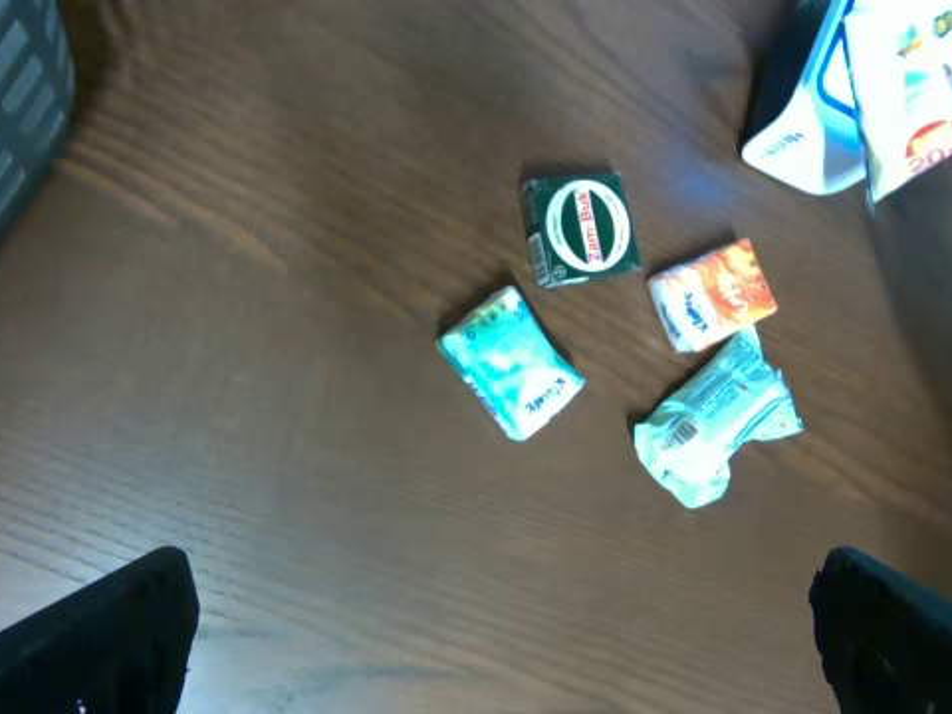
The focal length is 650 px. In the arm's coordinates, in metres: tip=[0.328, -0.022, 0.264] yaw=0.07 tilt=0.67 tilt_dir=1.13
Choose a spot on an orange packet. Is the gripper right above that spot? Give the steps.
Orange packet: pixel (713, 294)
Spot straight below the gripper: (314, 474)
Error right in the image ≈ 0.238 m
Error up in the image ≈ 0.113 m
Image right, in the arm's axes = (cos(yaw), sin(yaw)) = (cos(0.07), sin(0.07)) = (0.998, 0.070)
Image up, in the arm's axes = (-sin(yaw), cos(yaw)) = (-0.070, 0.998)
Move = error right × image right + error up × image up = 0.238 × (0.998, 0.070) + 0.113 × (-0.070, 0.998) = (0.230, 0.129) m
Goal = tip + move = (0.328, -0.022) + (0.230, 0.129) = (0.558, 0.107) m
Distance to move = √(0.230² + 0.129²) = 0.264 m
Lined up (within 0.02 m)? 0.264 ≥ 0.02, so no
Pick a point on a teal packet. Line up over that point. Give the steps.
Teal packet: pixel (522, 379)
Spot straight below the gripper: (314, 474)
Error right in the image ≈ 0.107 m
Error up in the image ≈ 0.053 m
Image right, in the arm's axes = (cos(yaw), sin(yaw)) = (cos(0.07), sin(0.07)) = (0.998, 0.070)
Image up, in the arm's axes = (-sin(yaw), cos(yaw)) = (-0.070, 0.998)
Move = error right × image right + error up × image up = 0.107 × (0.998, 0.070) + 0.053 × (-0.070, 0.998) = (0.103, 0.060) m
Goal = tip + move = (0.328, -0.022) + (0.103, 0.060) = (0.431, 0.038) m
Distance to move = √(0.103² + 0.060²) = 0.119 m
Lined up to begin with (within 0.02 m)? 0.119 ≥ 0.02, so no
